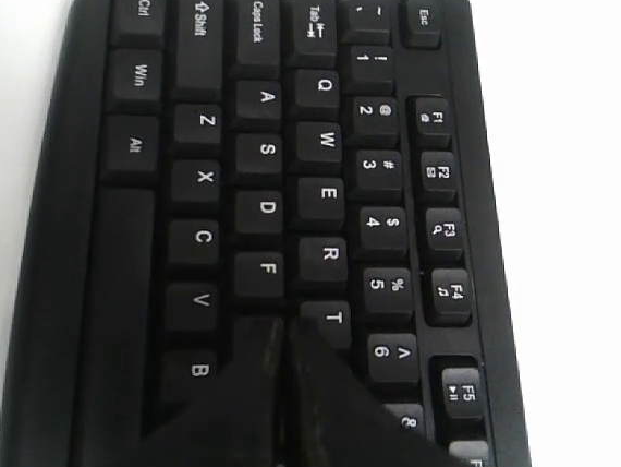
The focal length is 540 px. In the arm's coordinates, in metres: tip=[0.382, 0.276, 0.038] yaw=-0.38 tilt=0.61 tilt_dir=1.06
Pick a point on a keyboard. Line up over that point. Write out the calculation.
Keyboard: pixel (259, 157)
Where the gripper would land: (269, 382)
Error right in the picture ≈ -0.005 m
Error up in the picture ≈ 0.067 m
Picture right, in the arm's axes = (cos(yaw), sin(yaw)) = (cos(-0.38), sin(-0.38)) = (0.929, -0.371)
Picture up, in the arm's axes = (-sin(yaw), cos(yaw)) = (0.371, 0.929)
Move = error right · picture right + error up · picture up = -0.005 · (0.929, -0.371) + 0.067 · (0.371, 0.929) = (0.020, 0.064) m
Goal = tip + move = (0.382, 0.276) + (0.020, 0.064) = (0.402, 0.340) m
Distance to move = √(0.020² + 0.064²) = 0.067 m
Already lined up (within 0.02 m)? 0.067 ≥ 0.02, so no
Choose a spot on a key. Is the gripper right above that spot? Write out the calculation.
Key: pixel (133, 84)
Where the gripper would land: (269, 382)
Error right in the picture ≈ -0.045 m
Error up in the picture ≈ 0.090 m
Picture right, in the arm's axes = (cos(yaw), sin(yaw)) = (cos(-0.38), sin(-0.38)) = (0.929, -0.371)
Picture up, in the arm's axes = (-sin(yaw), cos(yaw)) = (0.371, 0.929)
Move = error right · picture right + error up · picture up = -0.045 · (0.929, -0.371) + 0.090 · (0.371, 0.929) = (-0.008, 0.100) m
Goal = tip + move = (0.382, 0.276) + (-0.008, 0.100) = (0.374, 0.376) m
Distance to move = √((-0.008)² + 0.100²) = 0.100 m
Lined up (within 0.02 m)? 0.100 ≥ 0.02, so no
